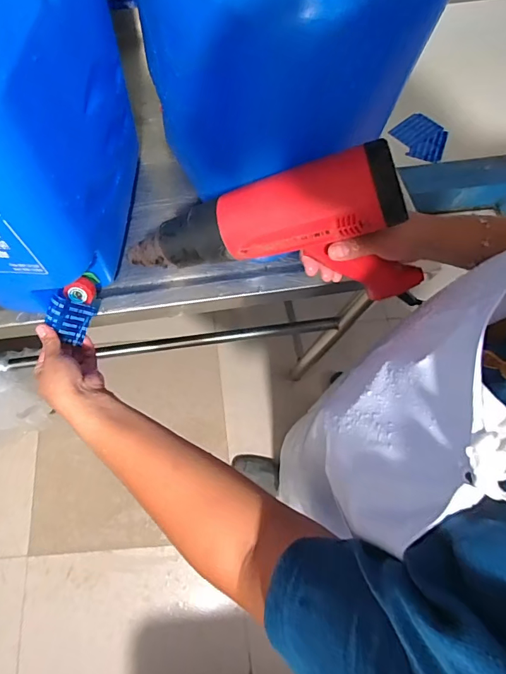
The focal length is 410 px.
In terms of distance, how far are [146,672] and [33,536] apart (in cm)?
44.5

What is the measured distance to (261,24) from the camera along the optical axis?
0.794 feet

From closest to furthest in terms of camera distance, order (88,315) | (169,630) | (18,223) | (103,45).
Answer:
(18,223) < (103,45) < (88,315) < (169,630)

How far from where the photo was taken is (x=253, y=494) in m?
0.404

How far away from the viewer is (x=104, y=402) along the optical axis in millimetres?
422

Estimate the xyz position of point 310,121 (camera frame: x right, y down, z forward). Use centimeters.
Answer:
(4.4, -18.1, 31.2)

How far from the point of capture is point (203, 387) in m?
1.444

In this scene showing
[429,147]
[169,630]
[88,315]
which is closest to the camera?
[88,315]

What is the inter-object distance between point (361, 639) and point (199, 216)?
0.304m

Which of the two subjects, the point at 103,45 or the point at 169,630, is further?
the point at 169,630

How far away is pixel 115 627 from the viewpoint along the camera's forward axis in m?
1.180

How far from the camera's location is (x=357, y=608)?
24.7 centimetres

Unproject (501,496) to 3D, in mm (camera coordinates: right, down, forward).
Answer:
(101, 61, 214)

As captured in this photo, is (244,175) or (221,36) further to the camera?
(244,175)

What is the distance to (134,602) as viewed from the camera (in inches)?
47.84

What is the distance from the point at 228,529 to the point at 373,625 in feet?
0.545

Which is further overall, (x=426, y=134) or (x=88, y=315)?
(x=426, y=134)

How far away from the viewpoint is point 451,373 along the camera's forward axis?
24.5 cm

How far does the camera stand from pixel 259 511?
15.48 inches

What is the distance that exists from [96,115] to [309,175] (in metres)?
0.223

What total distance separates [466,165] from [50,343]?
718 millimetres

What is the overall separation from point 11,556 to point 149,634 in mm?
433

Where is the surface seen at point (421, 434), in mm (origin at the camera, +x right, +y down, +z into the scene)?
(87, 45, 260)
